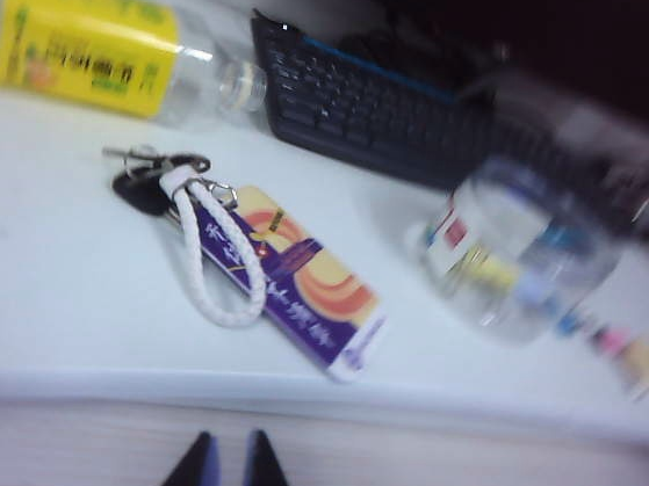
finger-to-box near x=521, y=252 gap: 25.1 cm.
